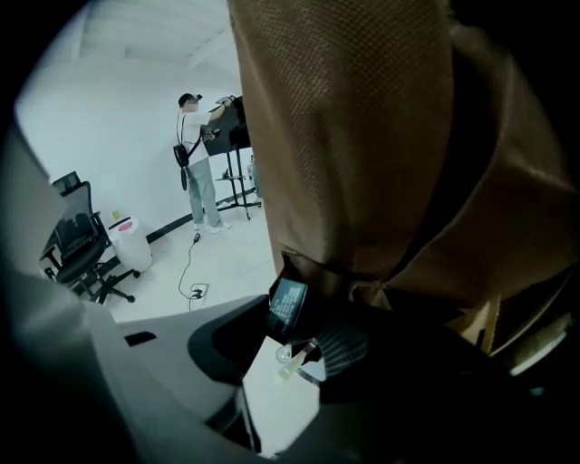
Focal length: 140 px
Given the surface at 207,255 and the surface at 165,222, return the one farther from the camera.
Answer:
The surface at 165,222.
How far are the surface at 188,267 and the surface at 193,197 from each other? Spell it out.
Answer:
Ninety centimetres.
How far would I have to move to get from the surface at 175,206 to the surface at 207,255 in a straight line? Spell it out.
Answer:
One hundred sixteen centimetres.
Which is nearer to the camera, would you say: the surface at 193,197 or the surface at 248,186?
Answer:
The surface at 193,197.
